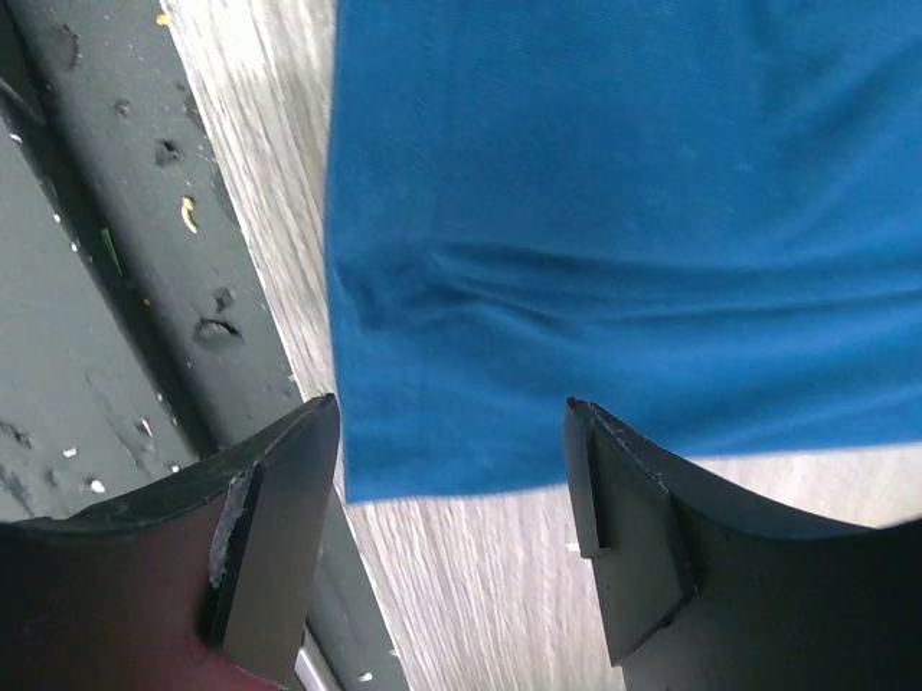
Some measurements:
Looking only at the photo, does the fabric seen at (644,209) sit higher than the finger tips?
Yes.
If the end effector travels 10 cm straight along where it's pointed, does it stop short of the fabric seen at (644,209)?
No.
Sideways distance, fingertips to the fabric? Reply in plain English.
Looks like 5.1 cm to the right.
